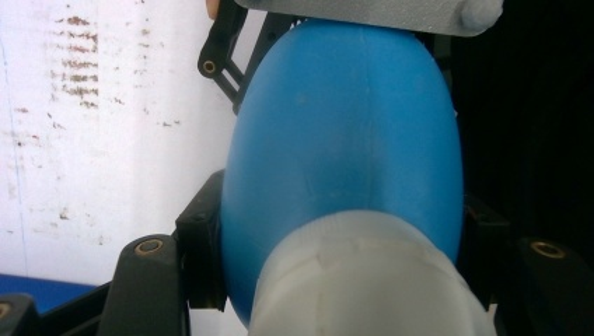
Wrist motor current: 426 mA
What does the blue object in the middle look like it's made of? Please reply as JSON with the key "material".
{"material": "plastic"}
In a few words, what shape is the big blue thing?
Rounded, like an egg
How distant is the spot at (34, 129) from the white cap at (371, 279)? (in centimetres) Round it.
35
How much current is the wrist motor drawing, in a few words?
426 mA
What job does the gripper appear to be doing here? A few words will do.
Holding a blue container
